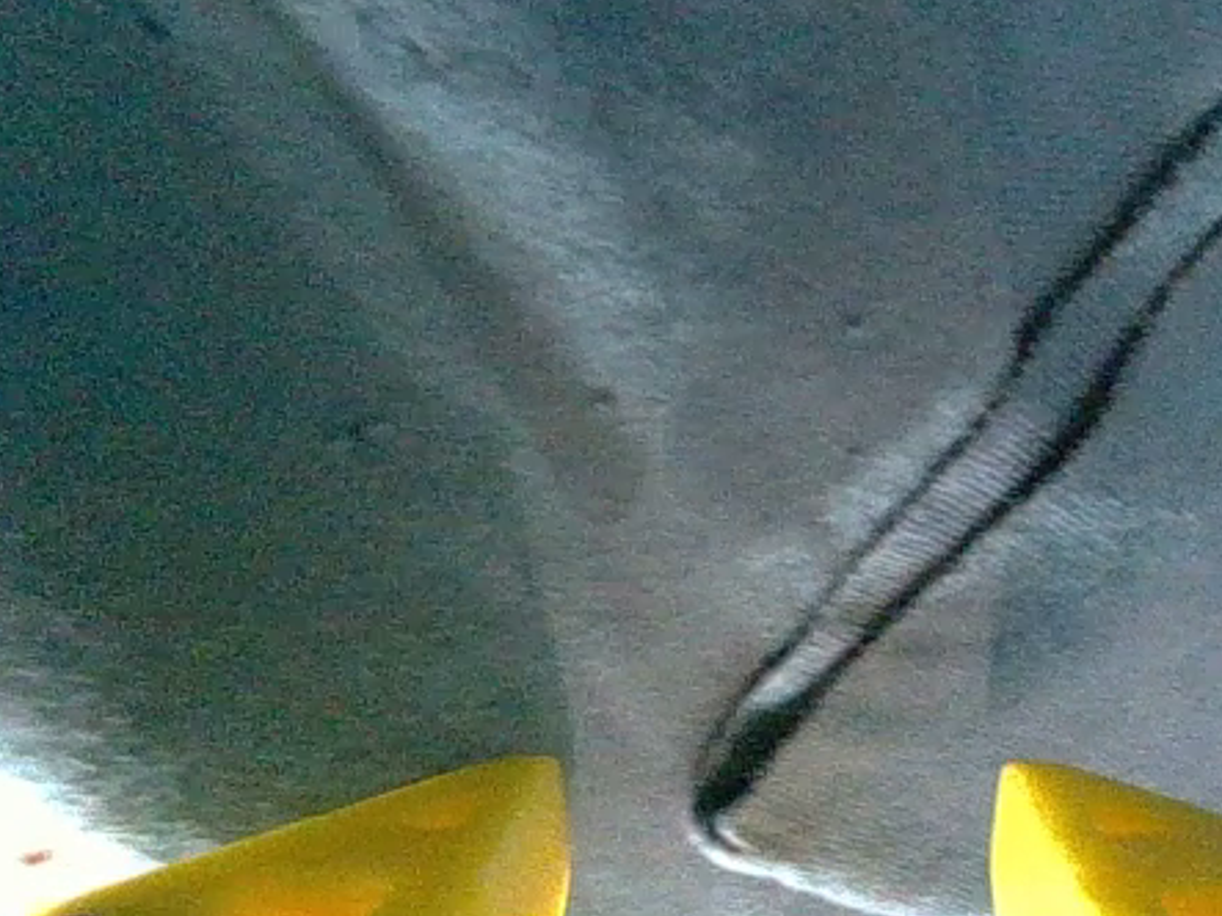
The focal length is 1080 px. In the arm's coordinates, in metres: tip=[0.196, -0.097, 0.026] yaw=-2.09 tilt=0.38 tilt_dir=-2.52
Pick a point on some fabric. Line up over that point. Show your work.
Fabric: pixel (793, 296)
Going straight down, the gripper lands at: (719, 668)
Error right in the image ≈ 0.008 m
Error up in the image ≈ 0.040 m
Image right, in the arm's axes = (cos(yaw), sin(yaw)) = (cos(-2.09), sin(-2.09)) = (-0.496, -0.868)
Image up, in the arm's axes = (-sin(yaw), cos(yaw)) = (0.868, -0.496)
Move = error right × image right + error up × image up = 0.008 × (-0.496, -0.868) + 0.040 × (0.868, -0.496) = (0.031, -0.027) m
Goal = tip + move = (0.196, -0.097) + (0.031, -0.027) = (0.227, -0.124) m
Length of the move = √(0.031² + (-0.027)²) = 0.041 m
Lined up before the move (within 0.02 m)? 0.041 ≥ 0.02, so no
